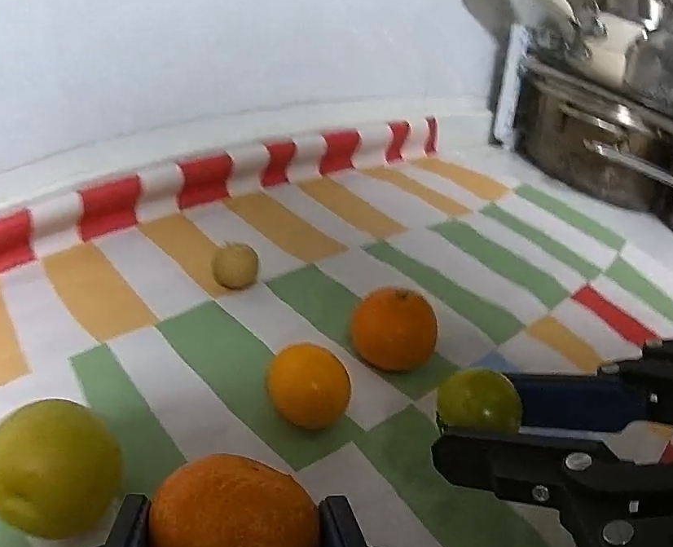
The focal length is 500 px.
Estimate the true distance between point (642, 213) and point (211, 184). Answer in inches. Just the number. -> 20.1
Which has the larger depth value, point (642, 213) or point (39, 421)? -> point (642, 213)
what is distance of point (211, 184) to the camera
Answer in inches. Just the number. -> 14.5
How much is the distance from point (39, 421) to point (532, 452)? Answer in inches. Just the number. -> 5.9
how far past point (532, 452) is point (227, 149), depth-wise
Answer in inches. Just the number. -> 9.8
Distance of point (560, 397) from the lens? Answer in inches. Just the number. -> 6.1
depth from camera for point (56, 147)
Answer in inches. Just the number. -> 11.6
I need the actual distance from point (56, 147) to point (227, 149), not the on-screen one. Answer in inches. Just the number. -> 5.0
